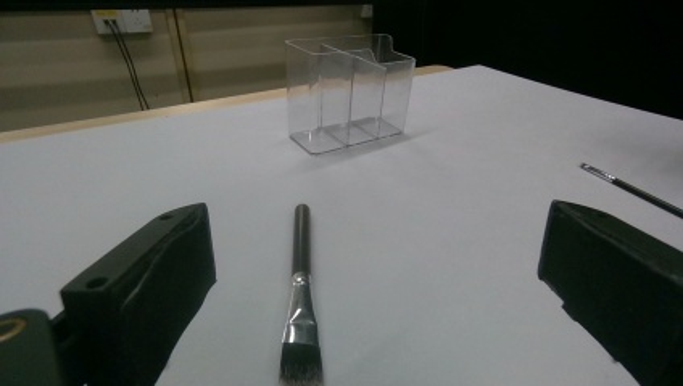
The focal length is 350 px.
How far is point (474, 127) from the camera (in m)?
0.44
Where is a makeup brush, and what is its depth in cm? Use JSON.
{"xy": [300, 361], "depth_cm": 16.9}
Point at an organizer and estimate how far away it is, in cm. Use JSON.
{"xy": [350, 76], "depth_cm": 33.1}
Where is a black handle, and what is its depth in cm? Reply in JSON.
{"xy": [302, 213], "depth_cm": 26.2}
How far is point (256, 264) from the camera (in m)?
0.23
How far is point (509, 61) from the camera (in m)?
1.18
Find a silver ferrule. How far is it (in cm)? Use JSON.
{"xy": [302, 325], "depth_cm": 18.4}
